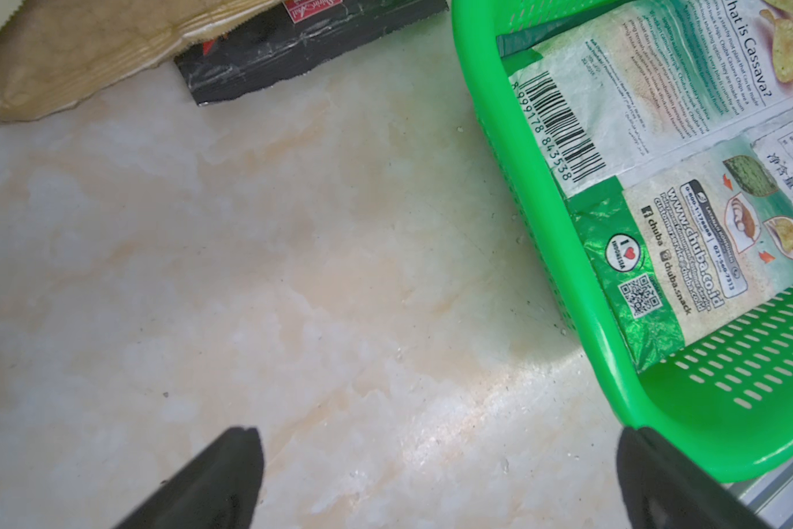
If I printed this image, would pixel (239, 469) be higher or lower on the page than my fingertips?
Lower
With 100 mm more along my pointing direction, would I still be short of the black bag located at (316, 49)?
Yes
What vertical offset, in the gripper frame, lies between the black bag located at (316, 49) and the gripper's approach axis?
68 mm up
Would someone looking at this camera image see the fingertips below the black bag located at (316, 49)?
Yes
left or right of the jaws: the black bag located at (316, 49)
Left
